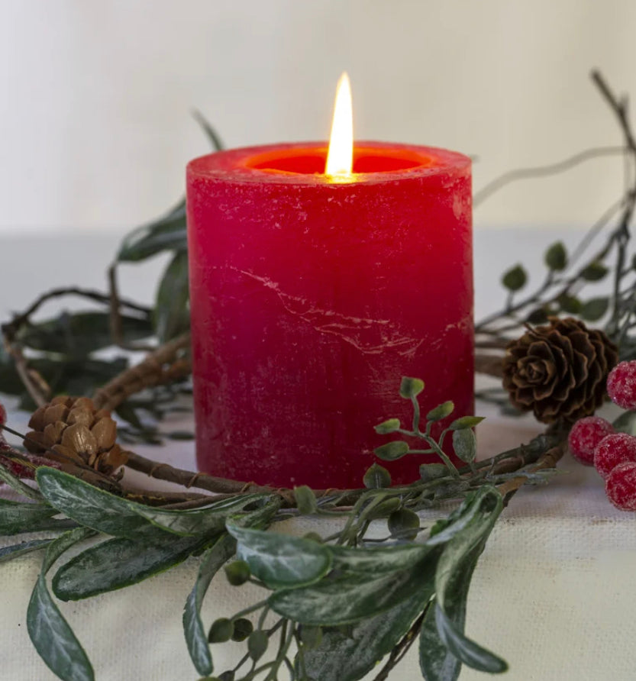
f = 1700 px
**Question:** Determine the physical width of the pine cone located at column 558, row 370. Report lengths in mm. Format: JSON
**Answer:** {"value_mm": 32}

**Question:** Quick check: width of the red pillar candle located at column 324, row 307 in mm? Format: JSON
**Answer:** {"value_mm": 75}

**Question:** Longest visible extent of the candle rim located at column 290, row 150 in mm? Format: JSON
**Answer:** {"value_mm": 74}

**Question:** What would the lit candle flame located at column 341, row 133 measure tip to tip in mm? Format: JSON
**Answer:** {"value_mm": 28}

